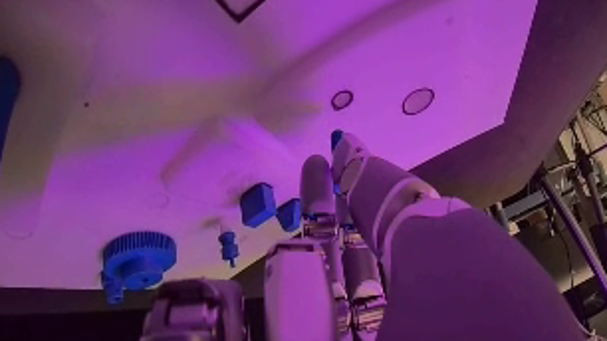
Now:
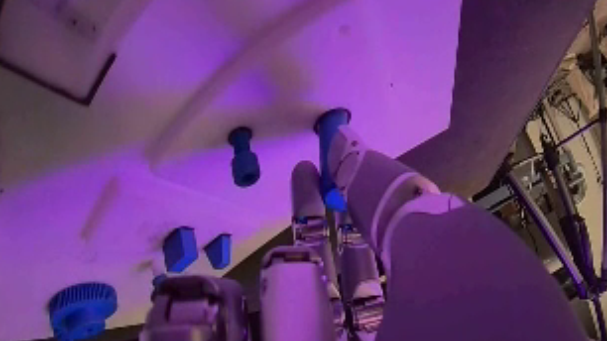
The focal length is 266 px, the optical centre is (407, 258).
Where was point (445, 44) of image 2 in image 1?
[516, 45]
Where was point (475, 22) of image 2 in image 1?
[540, 29]
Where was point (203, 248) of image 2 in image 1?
[277, 208]
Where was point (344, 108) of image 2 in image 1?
[429, 88]
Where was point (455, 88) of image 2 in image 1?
[515, 86]
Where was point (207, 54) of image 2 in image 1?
[334, 16]
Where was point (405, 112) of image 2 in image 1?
[473, 102]
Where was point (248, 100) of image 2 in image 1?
[361, 65]
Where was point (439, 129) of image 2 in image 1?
[495, 124]
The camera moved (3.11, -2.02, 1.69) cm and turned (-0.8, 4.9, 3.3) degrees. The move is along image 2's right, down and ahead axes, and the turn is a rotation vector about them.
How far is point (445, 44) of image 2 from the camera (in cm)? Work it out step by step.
In image 1: (516, 45)
Lens distortion: too large to triangulate
Estimated depth: about 13.4 cm
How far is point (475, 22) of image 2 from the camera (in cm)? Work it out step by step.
In image 1: (540, 29)
Lens distortion: too large to triangulate
Estimated depth: about 13.0 cm
